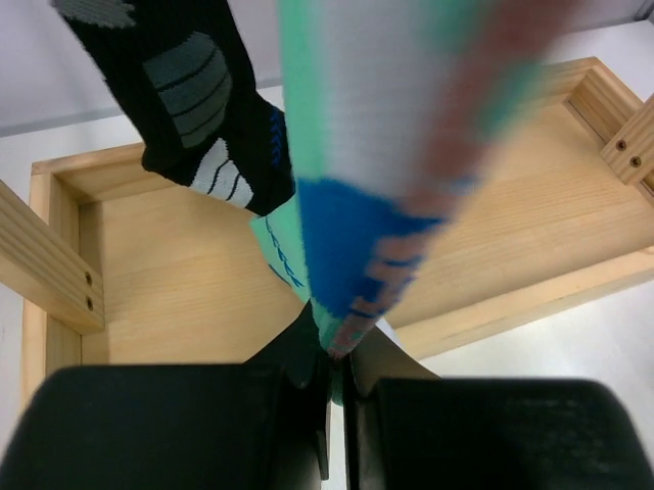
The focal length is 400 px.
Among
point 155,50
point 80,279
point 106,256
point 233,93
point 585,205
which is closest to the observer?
point 155,50

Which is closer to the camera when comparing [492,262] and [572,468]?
[572,468]

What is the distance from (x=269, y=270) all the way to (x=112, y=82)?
195mm

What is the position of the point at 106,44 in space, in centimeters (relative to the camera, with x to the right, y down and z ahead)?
(-8.9, -8.0, 15.6)

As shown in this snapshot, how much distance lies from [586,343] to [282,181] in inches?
10.84

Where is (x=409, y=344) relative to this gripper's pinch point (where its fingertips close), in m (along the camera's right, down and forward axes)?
(0.050, 0.046, 0.114)

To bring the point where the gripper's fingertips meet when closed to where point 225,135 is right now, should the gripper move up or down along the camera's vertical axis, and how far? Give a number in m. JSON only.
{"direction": "up", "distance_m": 0.085}

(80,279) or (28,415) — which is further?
(80,279)

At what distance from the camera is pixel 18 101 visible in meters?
0.414

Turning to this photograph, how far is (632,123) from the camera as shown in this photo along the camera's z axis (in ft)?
1.253

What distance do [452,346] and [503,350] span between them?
4.6 cm

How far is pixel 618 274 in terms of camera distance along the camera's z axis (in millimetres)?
295

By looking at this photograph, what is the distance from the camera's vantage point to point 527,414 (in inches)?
1.23

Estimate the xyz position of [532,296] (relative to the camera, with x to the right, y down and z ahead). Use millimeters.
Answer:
(143, 36, 283)

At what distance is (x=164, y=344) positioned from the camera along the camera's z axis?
0.992 ft

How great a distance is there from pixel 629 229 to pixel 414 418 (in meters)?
0.442

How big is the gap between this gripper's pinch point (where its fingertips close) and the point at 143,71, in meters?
0.127

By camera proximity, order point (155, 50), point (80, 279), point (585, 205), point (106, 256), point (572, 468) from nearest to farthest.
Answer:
point (572, 468) < point (155, 50) < point (80, 279) < point (106, 256) < point (585, 205)

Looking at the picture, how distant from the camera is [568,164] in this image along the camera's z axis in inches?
16.30

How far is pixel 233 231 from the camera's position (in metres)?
0.356

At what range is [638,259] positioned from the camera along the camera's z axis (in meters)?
0.303

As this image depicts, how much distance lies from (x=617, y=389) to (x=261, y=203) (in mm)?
306

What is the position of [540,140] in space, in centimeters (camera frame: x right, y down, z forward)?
(22.5, -11.4, 43.0)

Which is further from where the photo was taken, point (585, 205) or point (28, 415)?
point (585, 205)

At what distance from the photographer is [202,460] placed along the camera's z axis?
30 millimetres

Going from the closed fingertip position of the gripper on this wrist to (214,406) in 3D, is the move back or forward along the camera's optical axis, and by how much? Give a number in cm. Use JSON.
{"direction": "back", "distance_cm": 11.7}

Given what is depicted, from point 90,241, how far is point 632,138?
0.514 meters
